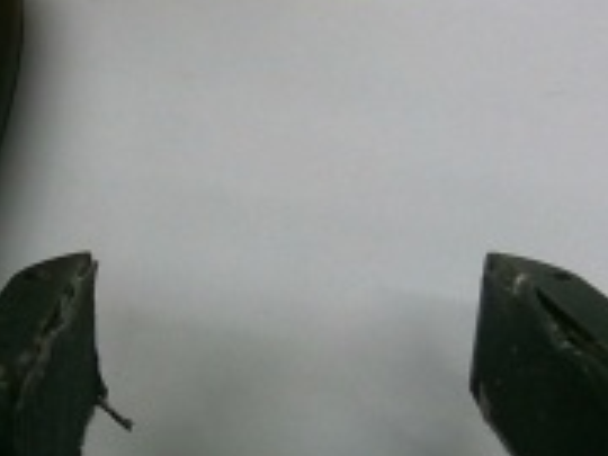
The camera sees the point at column 532, row 204 at a depth of 14.7 cm.
The camera sees the bare white table mat near column 521, row 76 at a depth of 16.6 cm.
The camera sees the point at column 52, row 106 at a depth of 16.0 cm.
The camera sees the point at column 410, row 298 at a depth of 13.5 cm.
